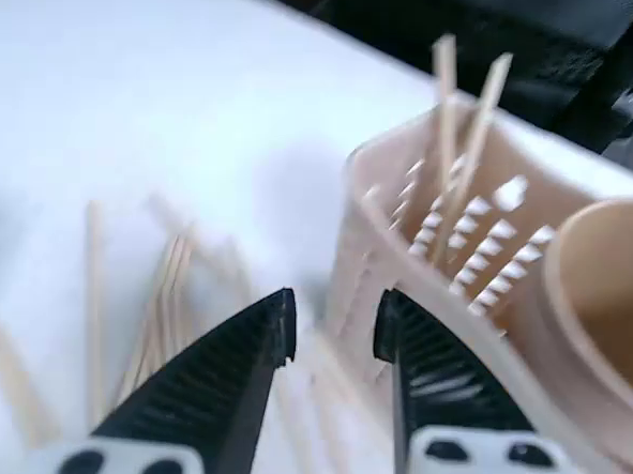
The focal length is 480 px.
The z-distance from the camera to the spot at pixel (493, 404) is 89 millimeters.
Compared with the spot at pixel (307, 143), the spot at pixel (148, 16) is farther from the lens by 70 millimeters.
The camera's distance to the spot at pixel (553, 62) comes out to 618 millimeters.
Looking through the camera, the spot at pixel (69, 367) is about 276 millimeters away.
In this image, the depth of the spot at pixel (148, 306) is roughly 295 millimeters.
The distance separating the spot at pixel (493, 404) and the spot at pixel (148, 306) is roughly 245 millimeters.
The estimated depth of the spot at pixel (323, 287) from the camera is 319 millimeters.
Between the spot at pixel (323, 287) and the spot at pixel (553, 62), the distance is 497 millimeters.
